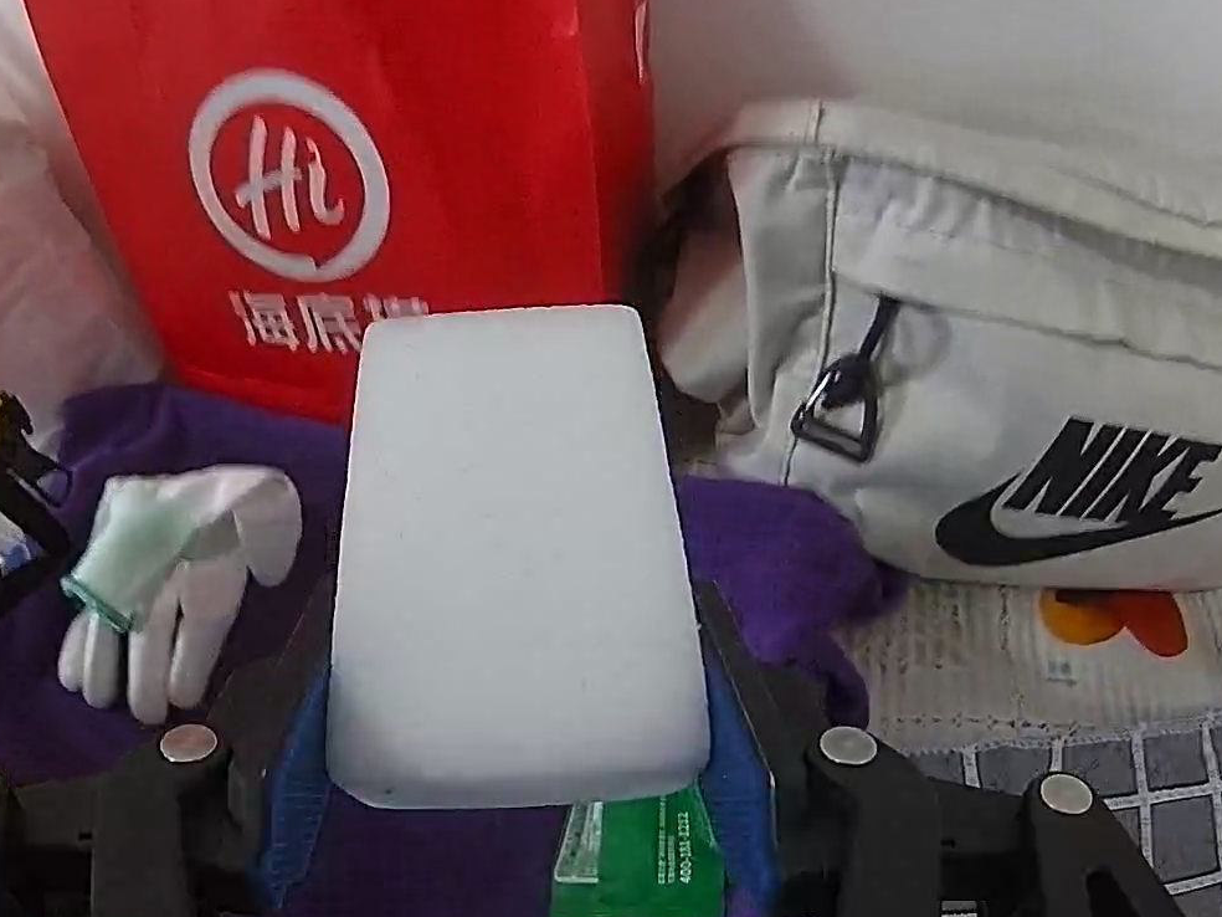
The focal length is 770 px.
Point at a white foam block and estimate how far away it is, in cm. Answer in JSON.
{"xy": [513, 635], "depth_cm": 10.3}
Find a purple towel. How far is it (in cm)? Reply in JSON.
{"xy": [416, 911], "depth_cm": 20.6}
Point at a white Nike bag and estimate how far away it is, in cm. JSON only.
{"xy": [1064, 355], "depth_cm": 21.3}
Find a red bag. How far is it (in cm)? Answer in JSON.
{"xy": [348, 75], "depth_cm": 23.0}
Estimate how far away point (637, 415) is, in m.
0.123
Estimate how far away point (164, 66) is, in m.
0.241
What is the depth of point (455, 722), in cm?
9.7
